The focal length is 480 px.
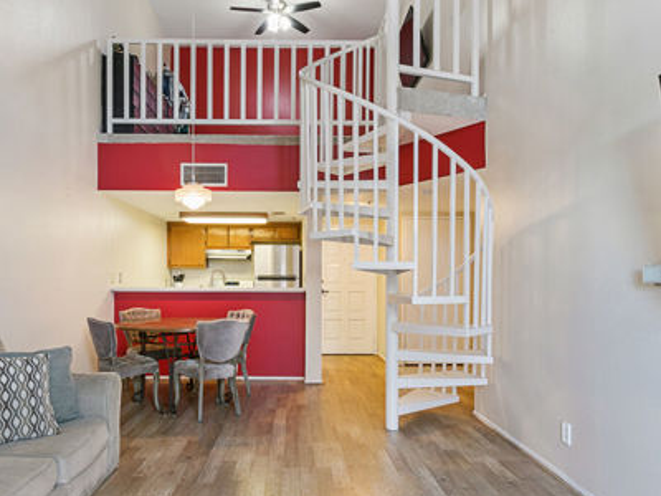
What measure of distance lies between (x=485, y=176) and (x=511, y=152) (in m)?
0.48

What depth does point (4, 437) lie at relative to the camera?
218 centimetres

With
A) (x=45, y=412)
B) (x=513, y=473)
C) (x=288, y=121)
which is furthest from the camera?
(x=288, y=121)

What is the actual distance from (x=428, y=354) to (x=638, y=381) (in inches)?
66.7

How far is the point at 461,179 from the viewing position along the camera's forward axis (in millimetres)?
4785

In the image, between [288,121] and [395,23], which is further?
[288,121]

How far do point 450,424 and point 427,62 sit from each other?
4.03m

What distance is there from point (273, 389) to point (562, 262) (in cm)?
331

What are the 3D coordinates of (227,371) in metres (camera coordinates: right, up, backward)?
(-0.91, -1.09, -4.08)

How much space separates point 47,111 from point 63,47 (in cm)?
69

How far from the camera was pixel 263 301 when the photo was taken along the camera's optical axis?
18.3 feet

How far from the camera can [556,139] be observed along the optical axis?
3.17m

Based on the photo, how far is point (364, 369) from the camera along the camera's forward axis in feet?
21.8

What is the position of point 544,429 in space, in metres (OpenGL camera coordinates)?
(1.40, -1.20, -3.23)

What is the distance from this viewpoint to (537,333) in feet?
11.0

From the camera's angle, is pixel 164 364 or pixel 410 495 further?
pixel 164 364

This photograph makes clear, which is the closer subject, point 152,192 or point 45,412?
point 45,412

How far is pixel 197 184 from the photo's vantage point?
4540 millimetres

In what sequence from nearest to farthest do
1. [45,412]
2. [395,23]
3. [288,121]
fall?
[45,412], [395,23], [288,121]

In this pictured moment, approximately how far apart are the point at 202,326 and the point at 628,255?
2969 mm

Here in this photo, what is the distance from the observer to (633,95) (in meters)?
2.51

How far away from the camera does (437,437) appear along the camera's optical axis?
3.77 meters

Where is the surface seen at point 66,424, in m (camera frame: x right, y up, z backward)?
(-1.51, -1.01, -2.57)
